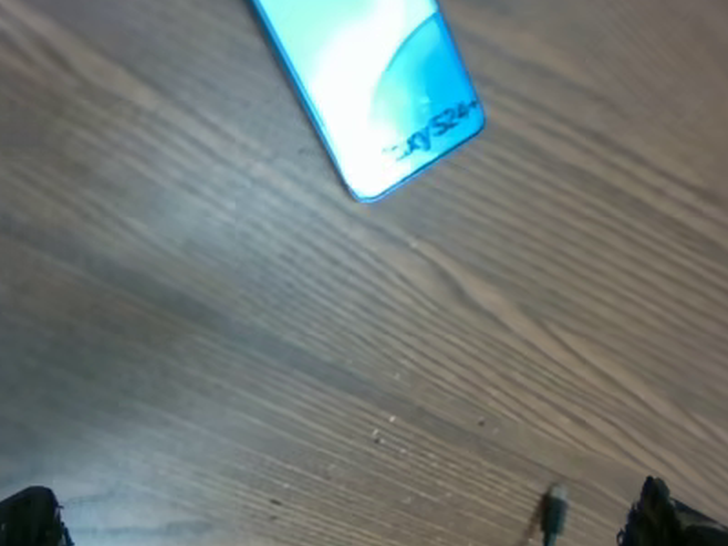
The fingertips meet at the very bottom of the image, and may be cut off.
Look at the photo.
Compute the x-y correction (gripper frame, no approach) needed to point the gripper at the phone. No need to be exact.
To center the phone on the tool axis, the gripper moves 6 mm right and 48 mm up.

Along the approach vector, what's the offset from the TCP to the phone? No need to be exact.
To be level with the phone, the gripper must still advance 204 mm.

